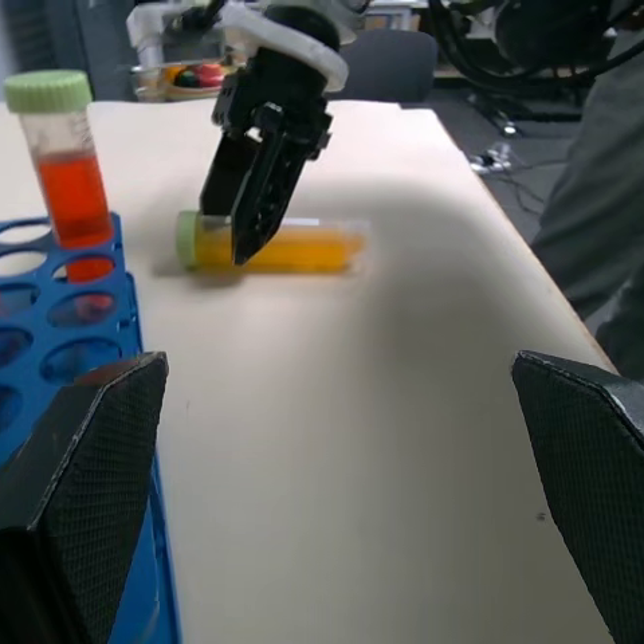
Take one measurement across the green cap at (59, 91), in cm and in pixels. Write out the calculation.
Actual span ≈ 3.5 cm
Endpoints: (6, 91), (90, 91)
Apparent span = 90 - 6 = 84 px
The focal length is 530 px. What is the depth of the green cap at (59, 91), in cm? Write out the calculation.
Depth = focal length * actual span / apparent span = 530 * 3.5 / 84 = 22.1 cm
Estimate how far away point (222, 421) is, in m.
0.23
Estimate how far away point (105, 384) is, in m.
0.07
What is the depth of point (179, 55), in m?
0.28
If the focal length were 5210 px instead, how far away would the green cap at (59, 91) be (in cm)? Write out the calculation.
Depth = focal length * actual span / apparent span = 5210 * 3.5 / 84 = 217.1 cm
